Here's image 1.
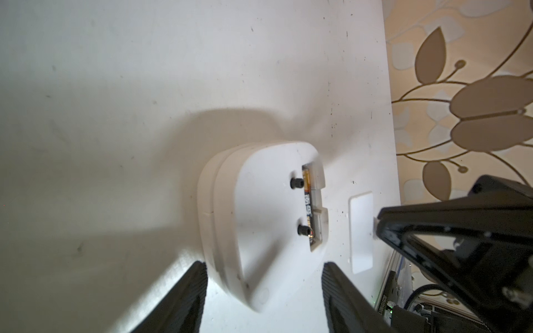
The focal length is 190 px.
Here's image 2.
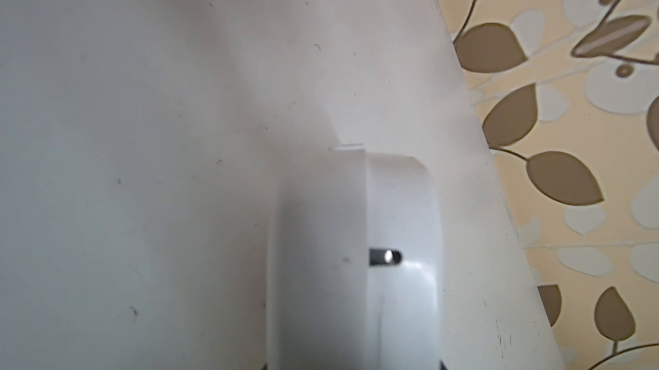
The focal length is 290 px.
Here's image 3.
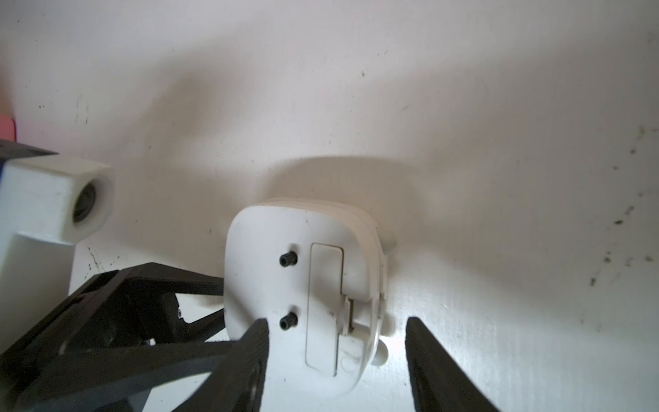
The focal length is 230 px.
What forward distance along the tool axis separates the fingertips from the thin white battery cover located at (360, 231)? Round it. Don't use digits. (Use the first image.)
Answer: sixteen centimetres
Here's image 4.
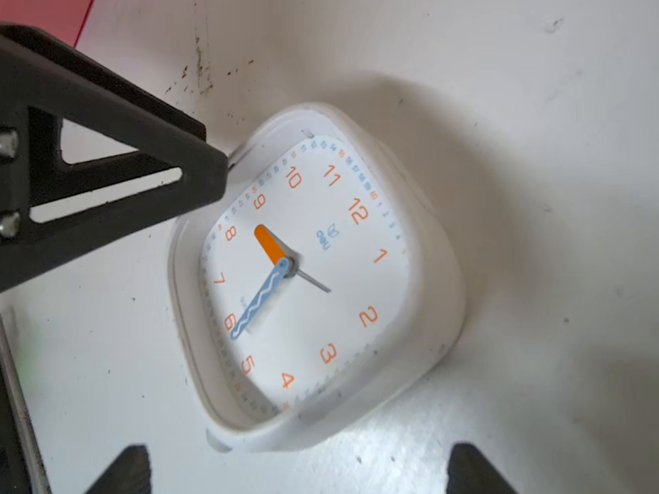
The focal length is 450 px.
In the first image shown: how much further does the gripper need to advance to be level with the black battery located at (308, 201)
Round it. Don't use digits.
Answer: six centimetres
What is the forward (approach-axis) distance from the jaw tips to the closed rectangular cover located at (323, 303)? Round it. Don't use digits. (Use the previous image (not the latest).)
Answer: one centimetre
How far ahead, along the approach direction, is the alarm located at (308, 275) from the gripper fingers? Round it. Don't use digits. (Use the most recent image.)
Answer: six centimetres
